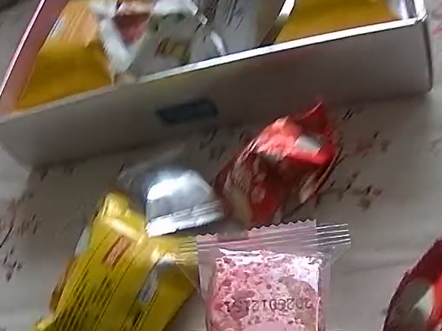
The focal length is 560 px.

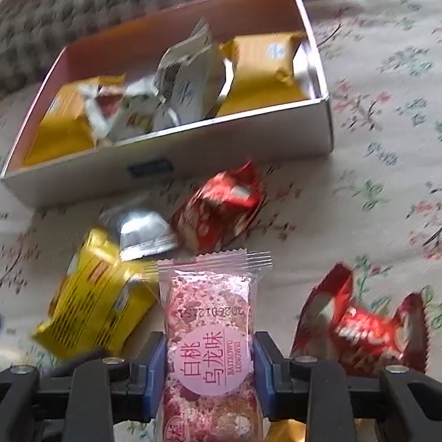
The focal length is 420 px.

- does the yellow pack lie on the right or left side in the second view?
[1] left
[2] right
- 1
